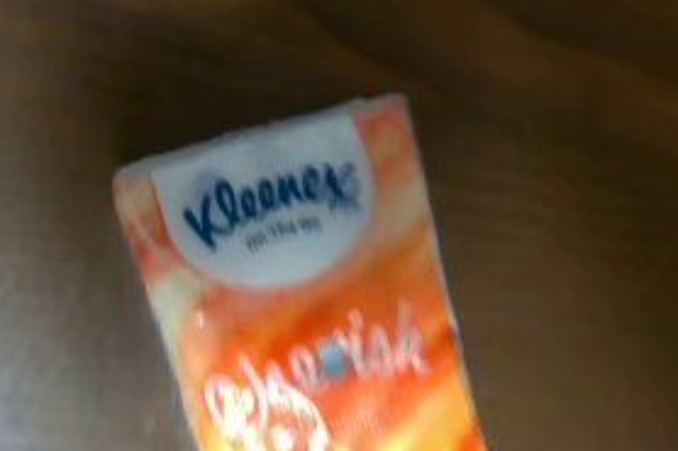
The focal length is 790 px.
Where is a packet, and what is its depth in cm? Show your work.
Location: (274, 215)
Edges: (173, 369), (445, 292)
Apparent size = √((445 - 173)² + (369 - 292)²) = 283 px
Physical size ≈ 5.0 cm
Distance = focal length · physical size / apparent size = 790 · 5.0 / 283 = 14.0 cm
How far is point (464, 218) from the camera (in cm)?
17.3
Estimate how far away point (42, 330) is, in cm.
15.6
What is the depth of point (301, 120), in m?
0.14
